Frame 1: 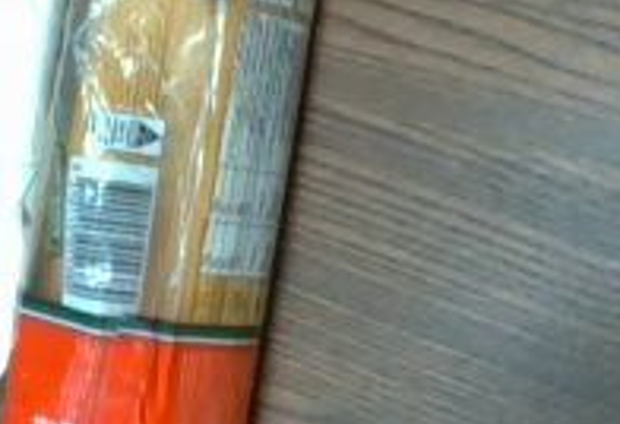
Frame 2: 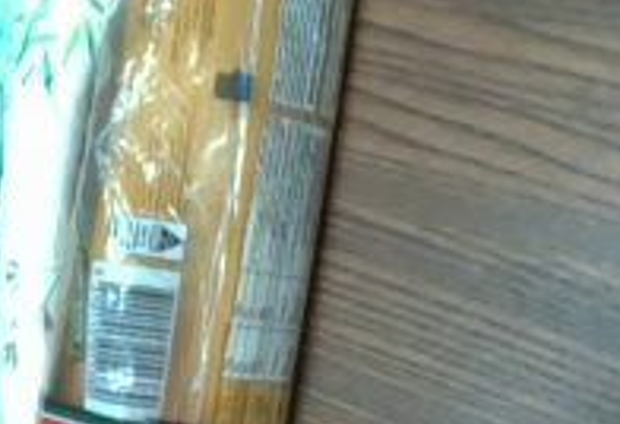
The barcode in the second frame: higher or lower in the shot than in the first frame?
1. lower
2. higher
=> 1. lower
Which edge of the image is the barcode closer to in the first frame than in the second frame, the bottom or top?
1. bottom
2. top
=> 2. top
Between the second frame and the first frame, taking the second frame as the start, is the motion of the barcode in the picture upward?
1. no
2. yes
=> 2. yes
